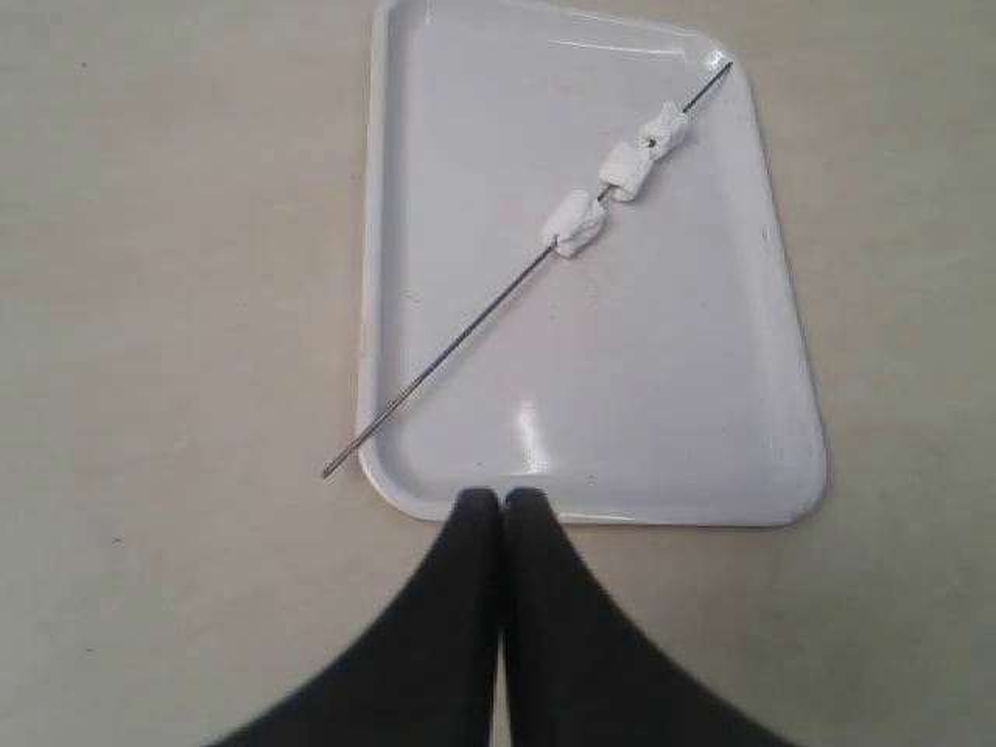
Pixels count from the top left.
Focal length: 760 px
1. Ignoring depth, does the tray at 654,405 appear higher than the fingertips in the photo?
yes
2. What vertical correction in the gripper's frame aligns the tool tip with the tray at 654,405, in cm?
down 7.1
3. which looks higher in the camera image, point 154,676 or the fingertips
the fingertips
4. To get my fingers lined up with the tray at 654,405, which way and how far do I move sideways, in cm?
right 6.7
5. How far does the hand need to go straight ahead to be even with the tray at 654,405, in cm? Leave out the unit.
19.8
